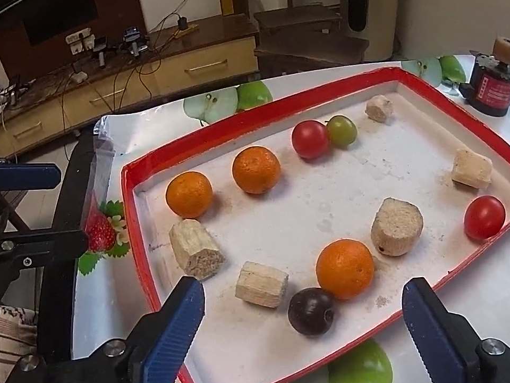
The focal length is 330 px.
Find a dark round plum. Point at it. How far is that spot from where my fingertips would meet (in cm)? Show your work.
Where the fingertips would meet: pixel (303, 285), depth ~ 12.9 cm
Dark round plum: pixel (308, 312), depth ~ 16.9 cm
Ahead = object depth - fingertip depth = 16.9 - 12.9 = 4.0 cm
Right of the fingertips ~ 0.3 cm
Down from the fingertips ~ 2.7 cm
Distance = sqrt(ahead**2 + right**2 + down**2) = sqrt(4.0**2 + 0.3**2 + 2.7**2) = 4.8 cm
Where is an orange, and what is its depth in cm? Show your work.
Position in the image: (344, 264)
Opposite edges: (322, 251), (369, 284)
Apparent size = sqrt((369 - 322)**2 + (284 - 251)**2) = 57 px
Actual size ~ 3.4 cm
Distance from the camera = focal length * actual size / apparent size = 330 * 3.4 / 57 = 19.7 cm
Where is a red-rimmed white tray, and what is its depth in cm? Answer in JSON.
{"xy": [246, 350], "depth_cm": 17.6}
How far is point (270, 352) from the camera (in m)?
0.17
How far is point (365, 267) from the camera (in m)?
0.18
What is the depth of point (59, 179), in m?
0.20
